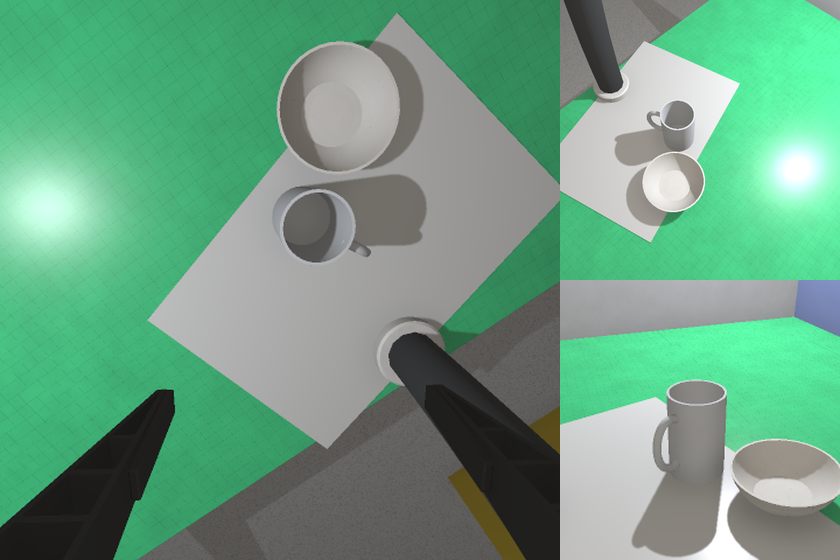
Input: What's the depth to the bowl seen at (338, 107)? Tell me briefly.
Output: About 485 mm from the camera.
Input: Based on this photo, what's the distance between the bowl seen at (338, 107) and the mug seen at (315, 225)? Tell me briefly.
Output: Straight line: 135 mm.
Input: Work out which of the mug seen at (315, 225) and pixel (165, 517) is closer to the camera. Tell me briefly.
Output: The mug seen at (315, 225), by the look of it.
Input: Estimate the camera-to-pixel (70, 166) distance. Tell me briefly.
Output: The depth is 481 mm.
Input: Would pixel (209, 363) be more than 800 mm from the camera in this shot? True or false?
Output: False
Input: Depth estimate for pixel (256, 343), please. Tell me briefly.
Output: 549 mm.
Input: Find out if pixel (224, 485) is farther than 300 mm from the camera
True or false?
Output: True
